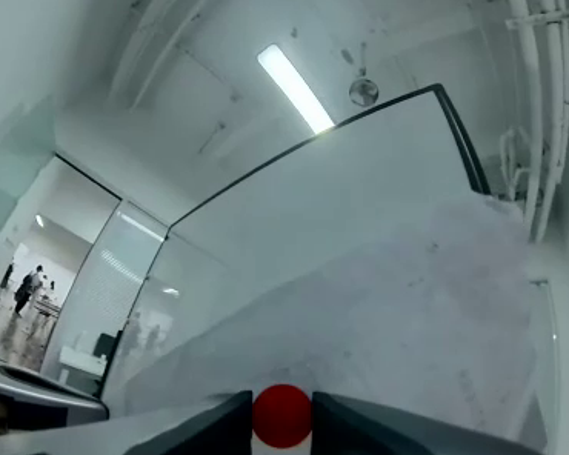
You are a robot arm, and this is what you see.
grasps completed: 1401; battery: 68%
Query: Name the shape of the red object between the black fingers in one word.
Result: round
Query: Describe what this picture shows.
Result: A black gripper holds a red ball in a white room with glass partitions, a lit ceiling lamp and pipes overhead, while people are visible in the distance on the left.
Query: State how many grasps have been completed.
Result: 1401 grasps
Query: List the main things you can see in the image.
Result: red ball, black gripper fingers, glass panels, ceiling light, pipes, people
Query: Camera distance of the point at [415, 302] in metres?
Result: 0.19 m
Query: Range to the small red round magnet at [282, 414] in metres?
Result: 0.08 m
